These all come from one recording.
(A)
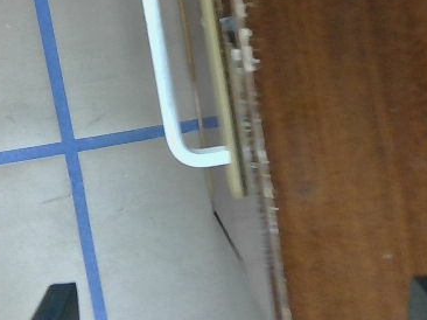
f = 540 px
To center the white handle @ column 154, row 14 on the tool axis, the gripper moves 3.7cm to the left and 8.7cm up.
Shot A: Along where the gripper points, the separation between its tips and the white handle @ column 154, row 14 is 13.8cm.
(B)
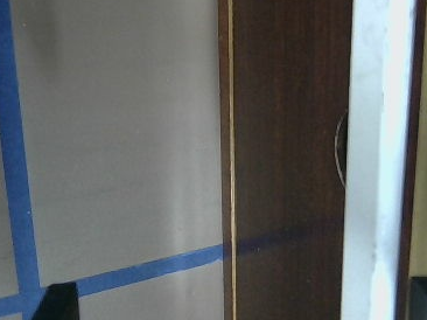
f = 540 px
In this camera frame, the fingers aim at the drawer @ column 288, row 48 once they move up.
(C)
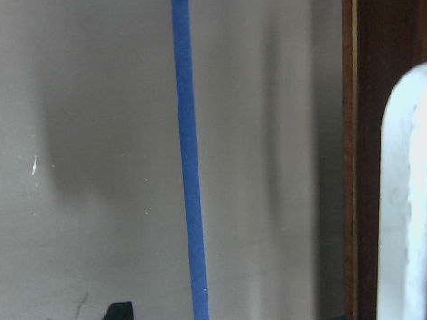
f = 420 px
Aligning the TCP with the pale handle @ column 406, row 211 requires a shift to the right.
